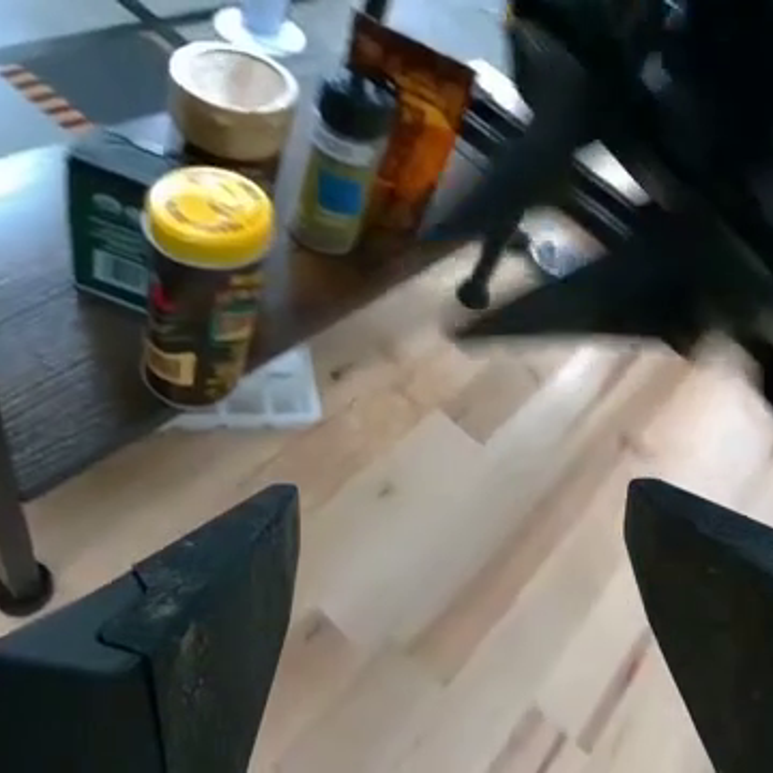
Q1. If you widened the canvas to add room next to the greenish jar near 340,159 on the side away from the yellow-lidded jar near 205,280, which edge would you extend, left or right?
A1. right

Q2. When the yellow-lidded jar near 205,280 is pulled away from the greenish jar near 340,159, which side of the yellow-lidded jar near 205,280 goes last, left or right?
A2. right

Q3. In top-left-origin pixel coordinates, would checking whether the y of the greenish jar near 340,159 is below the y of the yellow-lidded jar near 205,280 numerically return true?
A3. yes

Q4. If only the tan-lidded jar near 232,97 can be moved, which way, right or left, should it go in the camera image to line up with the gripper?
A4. right

